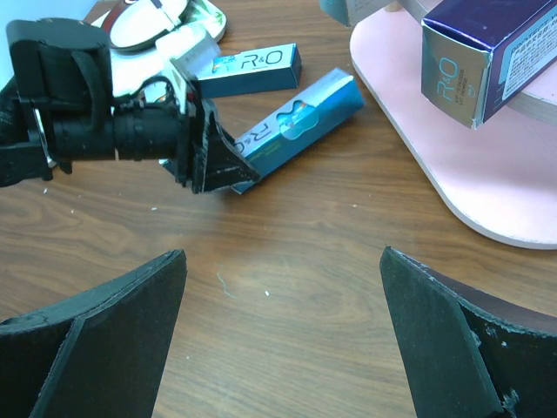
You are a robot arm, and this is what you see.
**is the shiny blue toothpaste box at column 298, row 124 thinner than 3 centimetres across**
No.

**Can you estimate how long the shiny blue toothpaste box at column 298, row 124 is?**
15.4 centimetres.

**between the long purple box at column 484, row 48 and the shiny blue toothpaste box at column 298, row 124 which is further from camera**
The shiny blue toothpaste box.

